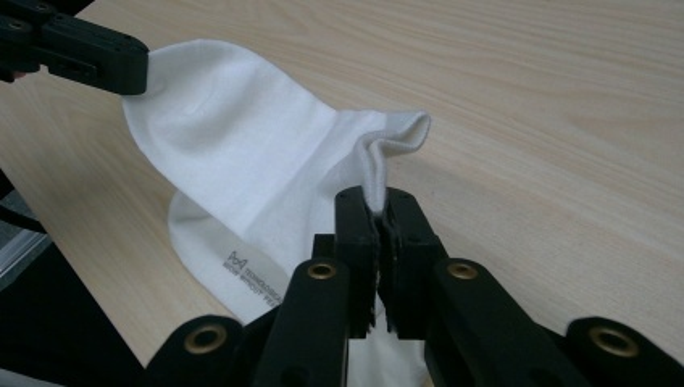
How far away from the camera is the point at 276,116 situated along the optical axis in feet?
0.60

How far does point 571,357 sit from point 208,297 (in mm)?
177

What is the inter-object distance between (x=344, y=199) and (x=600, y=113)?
0.573 feet

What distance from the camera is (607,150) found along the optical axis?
180mm

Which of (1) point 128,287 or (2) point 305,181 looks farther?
(1) point 128,287

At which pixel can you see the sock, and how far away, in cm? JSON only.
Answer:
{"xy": [242, 162], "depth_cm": 17.9}

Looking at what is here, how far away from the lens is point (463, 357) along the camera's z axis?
55 millimetres

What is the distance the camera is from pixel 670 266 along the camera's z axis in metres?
0.15

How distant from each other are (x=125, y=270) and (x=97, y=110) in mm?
164

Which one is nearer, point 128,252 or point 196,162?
point 196,162

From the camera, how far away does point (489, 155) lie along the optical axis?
0.19 meters

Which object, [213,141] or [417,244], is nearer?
[417,244]

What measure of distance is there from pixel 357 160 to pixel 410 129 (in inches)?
1.01

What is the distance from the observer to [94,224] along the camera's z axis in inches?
9.28

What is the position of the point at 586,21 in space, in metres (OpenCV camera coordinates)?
(0.157, -0.110, 0.224)

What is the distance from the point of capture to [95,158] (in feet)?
0.88

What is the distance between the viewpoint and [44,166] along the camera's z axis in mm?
278

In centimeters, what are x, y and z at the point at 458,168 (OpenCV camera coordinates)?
(6.5, -1.4, 19.4)
